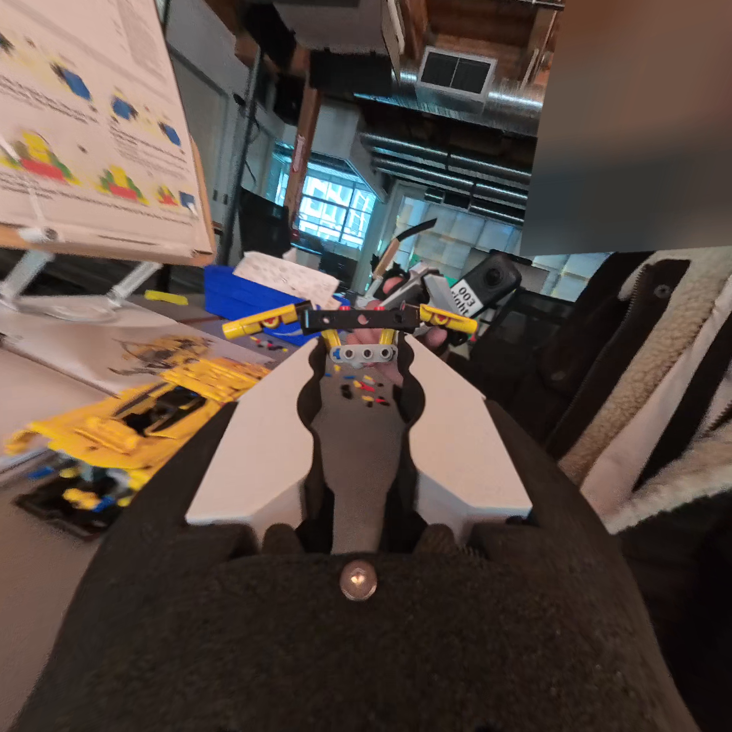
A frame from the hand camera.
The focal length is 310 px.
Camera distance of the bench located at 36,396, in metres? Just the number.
0.276
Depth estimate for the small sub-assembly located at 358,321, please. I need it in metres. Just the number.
0.137
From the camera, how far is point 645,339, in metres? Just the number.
0.282
